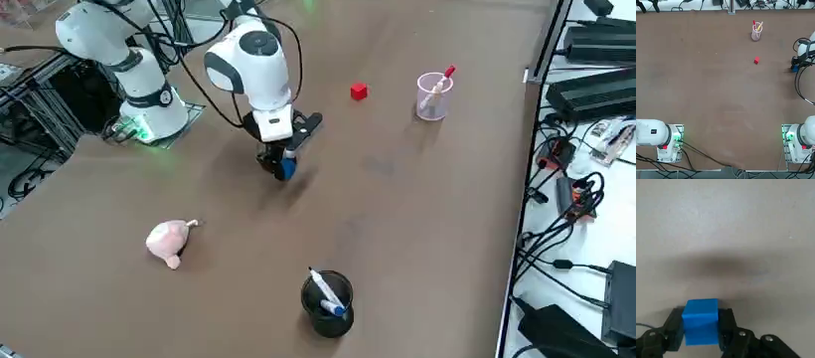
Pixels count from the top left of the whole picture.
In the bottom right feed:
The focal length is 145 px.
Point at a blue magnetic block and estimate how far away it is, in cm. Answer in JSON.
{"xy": [701, 321], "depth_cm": 12.7}
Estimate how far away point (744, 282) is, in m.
0.164
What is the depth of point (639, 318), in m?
0.175
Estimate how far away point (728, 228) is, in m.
0.153
